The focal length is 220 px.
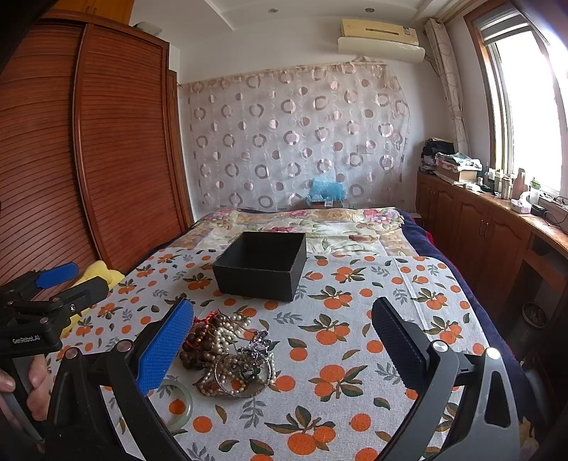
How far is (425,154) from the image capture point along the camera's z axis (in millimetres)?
1745

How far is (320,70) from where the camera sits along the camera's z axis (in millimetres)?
1636

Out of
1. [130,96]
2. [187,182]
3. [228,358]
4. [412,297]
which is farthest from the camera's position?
[187,182]

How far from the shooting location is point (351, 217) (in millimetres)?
1390

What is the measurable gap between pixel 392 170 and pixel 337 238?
129.4 cm

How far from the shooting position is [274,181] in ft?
7.16

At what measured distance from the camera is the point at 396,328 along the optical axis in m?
0.08

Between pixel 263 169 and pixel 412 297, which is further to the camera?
pixel 263 169

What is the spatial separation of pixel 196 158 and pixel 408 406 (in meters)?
2.54

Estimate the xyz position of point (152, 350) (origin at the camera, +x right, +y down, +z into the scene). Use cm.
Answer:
(-5.0, 4.2, 6.4)

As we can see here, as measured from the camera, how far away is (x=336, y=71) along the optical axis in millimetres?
1613

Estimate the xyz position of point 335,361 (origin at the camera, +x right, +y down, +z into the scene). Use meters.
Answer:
(0.061, 0.142, 0.220)

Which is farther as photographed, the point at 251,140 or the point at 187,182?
the point at 187,182

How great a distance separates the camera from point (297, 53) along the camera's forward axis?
1609 mm

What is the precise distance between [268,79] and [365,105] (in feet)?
3.24

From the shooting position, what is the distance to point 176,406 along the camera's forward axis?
0.17m

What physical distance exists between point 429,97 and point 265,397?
2615mm
